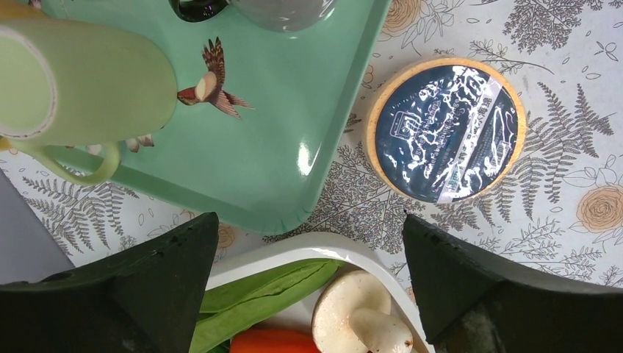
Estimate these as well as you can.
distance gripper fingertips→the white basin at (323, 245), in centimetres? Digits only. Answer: 5.9
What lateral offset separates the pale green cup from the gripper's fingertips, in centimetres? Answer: left: 12.5
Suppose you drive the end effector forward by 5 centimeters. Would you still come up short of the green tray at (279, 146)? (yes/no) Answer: Yes
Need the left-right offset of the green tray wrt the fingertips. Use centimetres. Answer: left: 2.6
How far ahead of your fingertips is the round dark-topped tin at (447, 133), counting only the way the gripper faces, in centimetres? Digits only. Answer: 8.1
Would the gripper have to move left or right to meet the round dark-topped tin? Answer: right
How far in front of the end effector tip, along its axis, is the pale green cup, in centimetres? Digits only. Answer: 7.4
